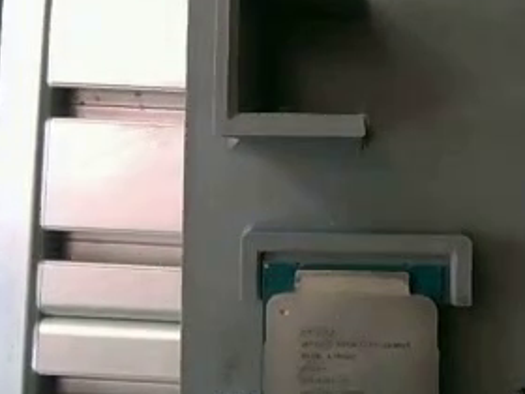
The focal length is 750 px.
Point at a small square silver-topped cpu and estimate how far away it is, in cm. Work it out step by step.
Location: (351, 353)
Edge pixels: (265, 369), (437, 369)
Apparent size = 437 - 265 = 172 px
Real size ≈ 4.2 cm
Depth = focal length * real size / apparent size = 750 * 4.2 / 172 = 18.3 cm
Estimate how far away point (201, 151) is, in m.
0.200
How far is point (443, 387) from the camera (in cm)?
19.7
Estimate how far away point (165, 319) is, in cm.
20.7
